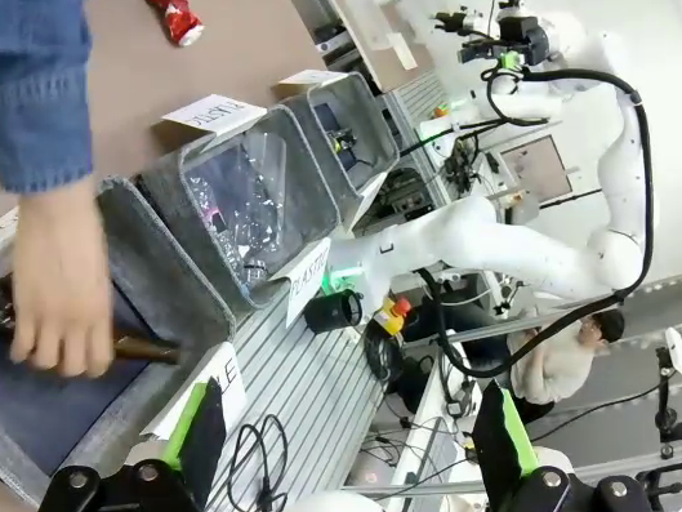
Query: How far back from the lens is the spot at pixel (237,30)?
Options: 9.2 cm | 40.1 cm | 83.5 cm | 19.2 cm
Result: 83.5 cm
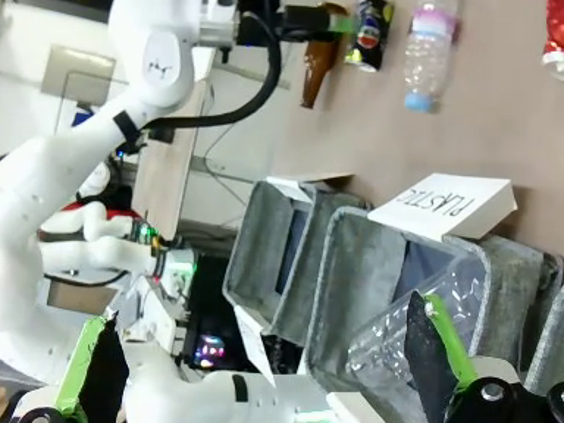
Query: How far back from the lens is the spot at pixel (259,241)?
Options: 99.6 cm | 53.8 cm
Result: 99.6 cm
